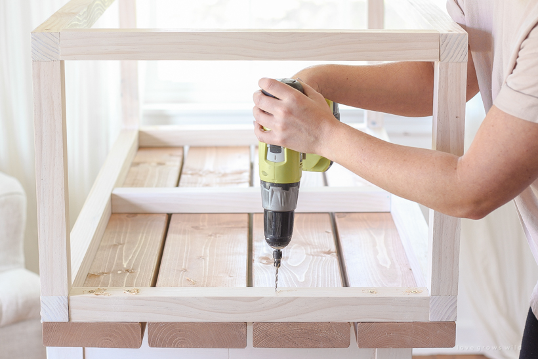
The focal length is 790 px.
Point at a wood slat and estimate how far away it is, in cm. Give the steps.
Position in the image: (206, 249)
Opposite edges: (193, 346), (220, 147)
Size in pixels = √((220 − 193)² + (346 − 147)²) = 201 px
Physical size ≈ 32.4 cm
Distance from the camera = focal length × physical size / size in pixels = 790 × 32.4 / 201 = 127.3 cm
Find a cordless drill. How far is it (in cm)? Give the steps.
Position in the image: (283, 185)
Opposite edges: (275, 289), (301, 84)
Size in pixels = √((301 − 275)² + (289 − 84)²) = 207 px
Physical size ≈ 28.6 cm
Distance from the camera = focal length × physical size / size in pixels = 790 × 28.6 / 207 = 109.1 cm
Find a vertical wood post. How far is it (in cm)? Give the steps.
Position in the image: (52, 189)
Opposite edges: (48, 61), (56, 321)
Size in pixels = √((56 − 48)² + (321 − 61)²) = 260 px
Physical size ≈ 34.3 cm
Distance from the camera = focal length × physical size / size in pixels = 790 × 34.3 / 260 = 104.2 cm
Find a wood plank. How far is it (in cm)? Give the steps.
Position in the image: (251, 44)
Opposite edges: (60, 44), (437, 44)
Size in pixels = 437 − 60 = 377 px
Physical size ≈ 48.3 cm
Distance from the camera = focal length × physical size / size in pixels = 790 × 48.3 / 377 = 101.2 cm
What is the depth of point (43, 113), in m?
1.023
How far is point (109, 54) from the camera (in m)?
1.011
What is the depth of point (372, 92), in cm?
123.3
